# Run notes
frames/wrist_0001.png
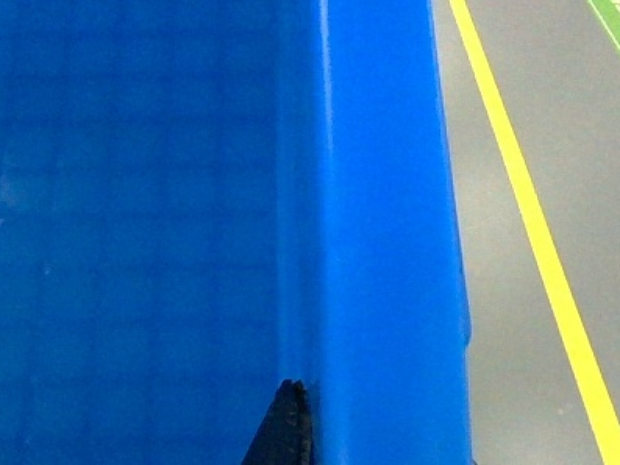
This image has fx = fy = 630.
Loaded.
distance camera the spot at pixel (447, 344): It's about 7.0 cm away.
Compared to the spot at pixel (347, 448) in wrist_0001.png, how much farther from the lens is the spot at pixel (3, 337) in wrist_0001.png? Close to 14.8 cm.
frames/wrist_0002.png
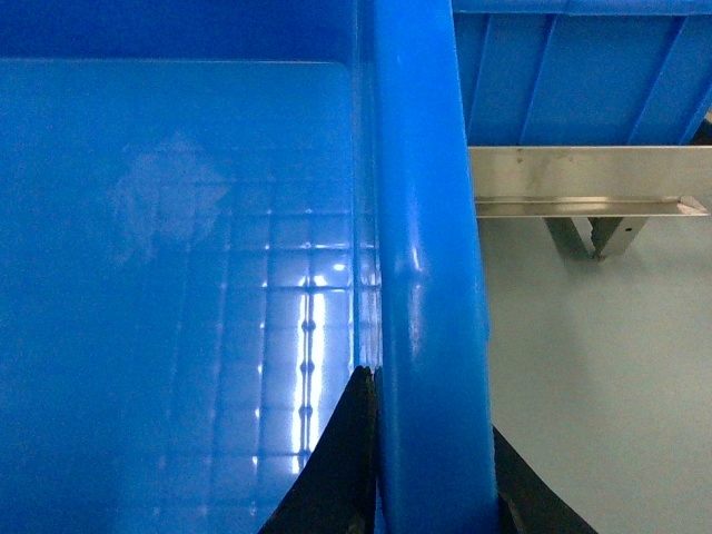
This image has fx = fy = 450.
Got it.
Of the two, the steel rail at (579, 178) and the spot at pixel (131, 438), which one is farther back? The steel rail at (579, 178) is further.
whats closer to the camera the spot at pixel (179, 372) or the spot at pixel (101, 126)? The spot at pixel (179, 372) is closer.
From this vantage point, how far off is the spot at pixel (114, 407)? Roughly 21.3 cm.
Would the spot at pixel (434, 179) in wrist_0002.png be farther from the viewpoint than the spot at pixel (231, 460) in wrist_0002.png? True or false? false
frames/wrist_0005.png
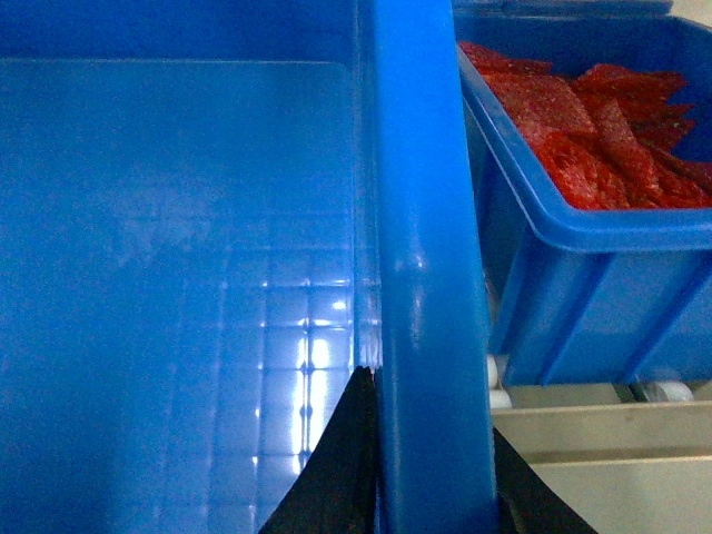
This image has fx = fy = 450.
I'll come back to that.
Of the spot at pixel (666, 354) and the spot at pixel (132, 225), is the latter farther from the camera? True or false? false
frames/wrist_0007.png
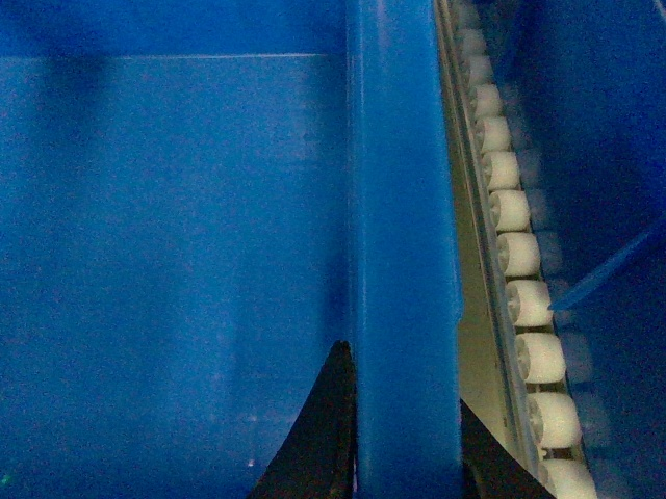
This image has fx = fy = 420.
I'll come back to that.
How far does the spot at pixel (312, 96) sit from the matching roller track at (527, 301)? roughly 19.8 cm
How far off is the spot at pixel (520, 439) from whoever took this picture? That's 25.5 cm.
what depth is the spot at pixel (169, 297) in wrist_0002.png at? Close to 23.1 cm.
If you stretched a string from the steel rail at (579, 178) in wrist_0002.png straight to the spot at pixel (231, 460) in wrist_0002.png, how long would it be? Approximately 50.7 cm.
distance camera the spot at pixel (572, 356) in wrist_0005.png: I'd say 31.8 cm.
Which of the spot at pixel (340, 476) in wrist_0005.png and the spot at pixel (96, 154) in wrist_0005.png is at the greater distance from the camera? I'd go with the spot at pixel (96, 154) in wrist_0005.png.
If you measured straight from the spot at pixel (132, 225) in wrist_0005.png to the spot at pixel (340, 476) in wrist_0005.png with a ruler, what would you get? roughly 22.4 cm
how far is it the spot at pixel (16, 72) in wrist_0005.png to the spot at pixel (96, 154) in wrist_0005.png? About 8.5 cm apart.
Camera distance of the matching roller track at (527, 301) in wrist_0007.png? The camera is 27.9 cm from the matching roller track at (527, 301) in wrist_0007.png.
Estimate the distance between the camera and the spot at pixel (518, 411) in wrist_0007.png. Estimated at 25.9 cm.
